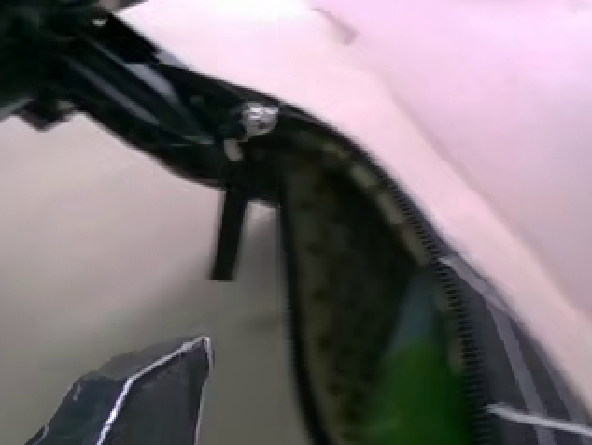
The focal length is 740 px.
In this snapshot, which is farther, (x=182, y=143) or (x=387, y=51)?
(x=387, y=51)

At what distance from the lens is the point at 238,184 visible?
24.3cm

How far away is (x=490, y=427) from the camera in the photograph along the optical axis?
0.532ft

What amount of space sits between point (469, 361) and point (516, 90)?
252 millimetres

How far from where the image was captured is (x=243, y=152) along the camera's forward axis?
0.23 meters

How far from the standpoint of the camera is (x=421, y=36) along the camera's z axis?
416 millimetres

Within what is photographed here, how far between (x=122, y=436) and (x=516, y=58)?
0.39 meters

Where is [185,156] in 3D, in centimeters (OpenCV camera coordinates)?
(-3.4, -2.0, 24.1)

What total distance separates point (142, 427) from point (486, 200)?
270 mm

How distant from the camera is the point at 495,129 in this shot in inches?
14.29

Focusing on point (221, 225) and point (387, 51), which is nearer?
point (221, 225)

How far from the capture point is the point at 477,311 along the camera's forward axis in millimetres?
183

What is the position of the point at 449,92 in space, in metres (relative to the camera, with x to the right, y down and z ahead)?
(0.080, -0.067, 0.381)

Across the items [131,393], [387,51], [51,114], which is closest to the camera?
[131,393]

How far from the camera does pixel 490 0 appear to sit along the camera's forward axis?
1.486ft

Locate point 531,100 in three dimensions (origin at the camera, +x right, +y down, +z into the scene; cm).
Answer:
(12.5, -6.5, 38.5)

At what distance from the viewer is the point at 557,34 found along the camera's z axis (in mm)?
435

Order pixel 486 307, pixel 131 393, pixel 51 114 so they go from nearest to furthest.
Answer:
pixel 131 393
pixel 486 307
pixel 51 114

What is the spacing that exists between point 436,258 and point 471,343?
0.082ft

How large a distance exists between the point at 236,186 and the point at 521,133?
0.18 metres

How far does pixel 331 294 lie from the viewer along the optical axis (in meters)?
0.21

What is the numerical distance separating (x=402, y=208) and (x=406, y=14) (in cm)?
26.1

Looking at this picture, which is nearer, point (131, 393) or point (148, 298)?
point (131, 393)
